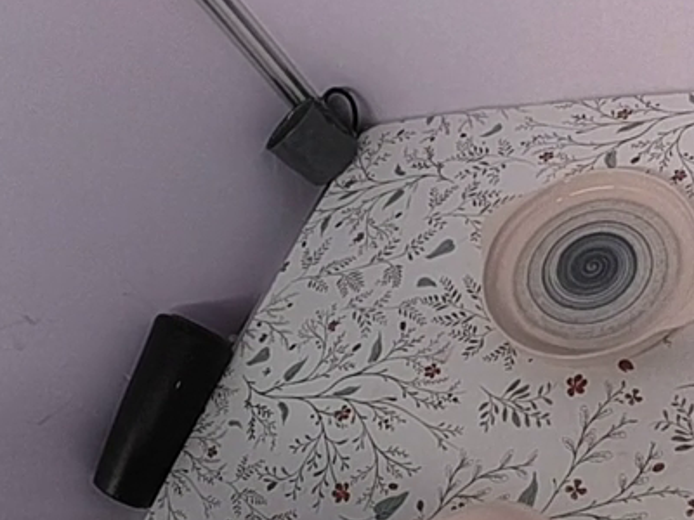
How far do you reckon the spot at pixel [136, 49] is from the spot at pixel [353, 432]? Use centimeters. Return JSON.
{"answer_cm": 49.3}
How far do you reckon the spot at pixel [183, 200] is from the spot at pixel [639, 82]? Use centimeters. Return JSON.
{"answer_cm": 52.9}
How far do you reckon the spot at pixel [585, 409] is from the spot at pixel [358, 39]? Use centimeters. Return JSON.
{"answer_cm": 49.6}
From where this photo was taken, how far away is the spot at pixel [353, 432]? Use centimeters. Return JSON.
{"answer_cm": 49.3}
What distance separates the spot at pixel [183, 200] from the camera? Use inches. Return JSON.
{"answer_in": 27.4}
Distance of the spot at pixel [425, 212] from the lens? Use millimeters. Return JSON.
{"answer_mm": 620}
